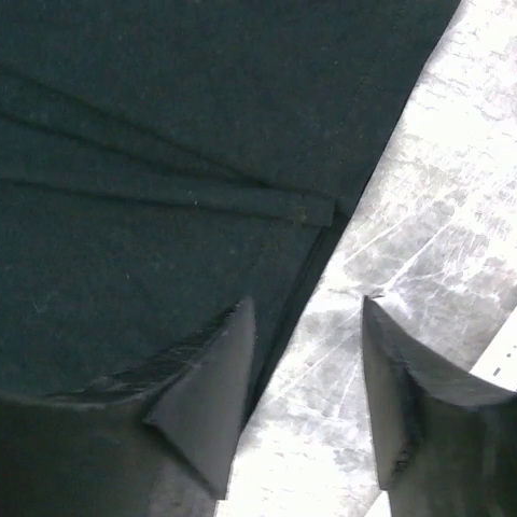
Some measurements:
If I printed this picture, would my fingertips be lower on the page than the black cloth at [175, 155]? Yes
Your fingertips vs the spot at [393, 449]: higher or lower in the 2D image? Higher
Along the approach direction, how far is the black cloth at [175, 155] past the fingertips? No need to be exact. Around 7 centimeters
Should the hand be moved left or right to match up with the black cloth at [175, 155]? Left
